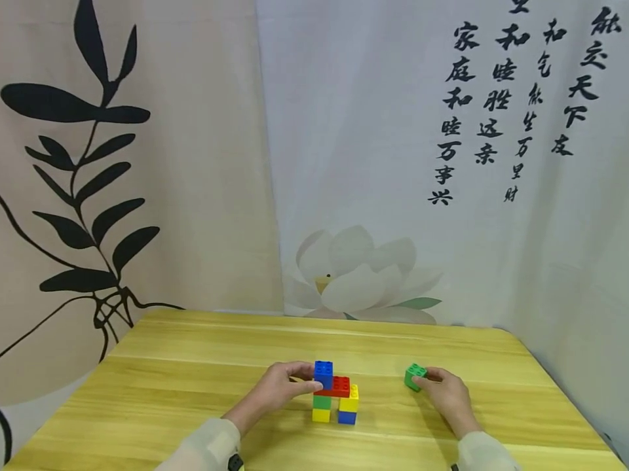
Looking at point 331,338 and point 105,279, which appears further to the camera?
point 331,338

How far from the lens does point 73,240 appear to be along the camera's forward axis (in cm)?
57.9

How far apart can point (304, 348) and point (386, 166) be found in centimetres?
50.3

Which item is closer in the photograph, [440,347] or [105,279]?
[105,279]

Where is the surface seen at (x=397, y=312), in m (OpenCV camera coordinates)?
(0.220, 0.227, 0.845)

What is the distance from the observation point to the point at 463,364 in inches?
27.52

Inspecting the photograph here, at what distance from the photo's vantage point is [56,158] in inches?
22.43

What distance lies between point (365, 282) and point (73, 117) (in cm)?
72.2

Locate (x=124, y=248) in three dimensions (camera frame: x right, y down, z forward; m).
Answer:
(-0.464, 0.035, 0.747)

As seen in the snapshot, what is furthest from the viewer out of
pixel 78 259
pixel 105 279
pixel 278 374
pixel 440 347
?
pixel 440 347

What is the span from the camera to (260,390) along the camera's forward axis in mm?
488

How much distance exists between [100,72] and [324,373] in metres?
0.728

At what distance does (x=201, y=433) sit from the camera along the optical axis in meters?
0.401

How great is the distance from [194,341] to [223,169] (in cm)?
45.8

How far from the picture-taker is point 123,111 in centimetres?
60.1

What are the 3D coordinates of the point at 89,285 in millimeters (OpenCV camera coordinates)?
(-466, 115, 633)

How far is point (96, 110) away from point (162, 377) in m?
0.606

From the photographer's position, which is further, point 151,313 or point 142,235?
point 151,313

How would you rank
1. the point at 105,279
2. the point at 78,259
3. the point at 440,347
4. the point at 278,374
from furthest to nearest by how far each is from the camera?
the point at 440,347 > the point at 105,279 > the point at 78,259 > the point at 278,374

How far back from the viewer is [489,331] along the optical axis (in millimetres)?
830

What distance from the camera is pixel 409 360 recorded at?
0.718 metres

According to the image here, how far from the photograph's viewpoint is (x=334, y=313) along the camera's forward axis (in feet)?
2.805

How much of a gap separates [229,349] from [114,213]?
43.1cm
